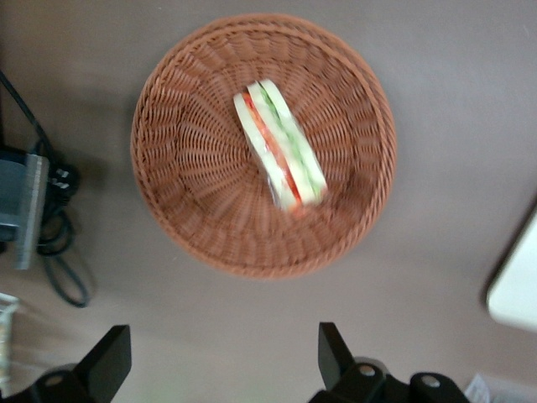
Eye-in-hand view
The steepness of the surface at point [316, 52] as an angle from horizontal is 66°.
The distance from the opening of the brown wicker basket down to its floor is 2 inches.
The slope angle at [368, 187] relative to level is 65°.
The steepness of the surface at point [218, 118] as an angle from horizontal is 10°.
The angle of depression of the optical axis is 71°.
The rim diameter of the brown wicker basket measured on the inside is 11 inches.
